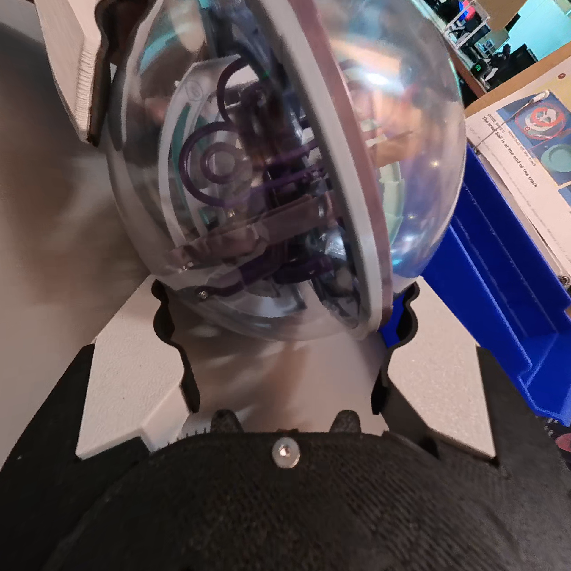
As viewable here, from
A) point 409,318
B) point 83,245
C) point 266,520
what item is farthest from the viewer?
point 83,245

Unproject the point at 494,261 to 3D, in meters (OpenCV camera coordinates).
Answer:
(0.270, -0.031, 0.309)

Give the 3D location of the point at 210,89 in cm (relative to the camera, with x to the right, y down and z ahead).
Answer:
(-2.0, -5.2, 6.4)

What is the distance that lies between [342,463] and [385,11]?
0.111 m

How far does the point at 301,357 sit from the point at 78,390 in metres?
0.144

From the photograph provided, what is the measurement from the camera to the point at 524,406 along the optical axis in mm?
62

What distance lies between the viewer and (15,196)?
136 millimetres

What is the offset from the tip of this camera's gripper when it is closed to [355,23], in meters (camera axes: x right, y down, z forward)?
(0.017, -0.051, -0.093)

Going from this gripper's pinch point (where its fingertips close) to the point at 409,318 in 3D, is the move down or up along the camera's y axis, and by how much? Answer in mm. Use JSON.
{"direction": "down", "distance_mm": 27}

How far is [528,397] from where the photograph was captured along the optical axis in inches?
5.89

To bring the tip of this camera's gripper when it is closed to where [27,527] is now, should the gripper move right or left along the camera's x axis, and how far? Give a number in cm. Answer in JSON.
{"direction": "left", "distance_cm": 4.6}

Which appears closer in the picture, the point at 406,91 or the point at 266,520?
the point at 266,520

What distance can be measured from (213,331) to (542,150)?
43.8cm

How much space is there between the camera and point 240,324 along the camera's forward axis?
0.327ft

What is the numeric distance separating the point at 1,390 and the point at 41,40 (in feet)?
0.824

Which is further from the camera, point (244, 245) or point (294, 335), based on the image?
point (294, 335)

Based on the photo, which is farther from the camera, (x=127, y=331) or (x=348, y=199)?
(x=127, y=331)

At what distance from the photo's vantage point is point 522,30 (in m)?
3.681

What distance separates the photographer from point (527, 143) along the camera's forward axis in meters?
0.303

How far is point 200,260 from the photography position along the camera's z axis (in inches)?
3.03

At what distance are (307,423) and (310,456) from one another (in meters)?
0.137

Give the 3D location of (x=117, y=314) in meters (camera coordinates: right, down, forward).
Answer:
(-0.064, 0.011, 0.091)

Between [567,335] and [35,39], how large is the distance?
55.6 cm

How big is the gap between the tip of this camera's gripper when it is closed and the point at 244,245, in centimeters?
8.3

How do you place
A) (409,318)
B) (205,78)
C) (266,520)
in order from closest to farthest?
(266,520)
(205,78)
(409,318)

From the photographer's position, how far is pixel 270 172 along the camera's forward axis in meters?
0.063

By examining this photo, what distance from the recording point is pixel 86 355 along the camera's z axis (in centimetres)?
7.5
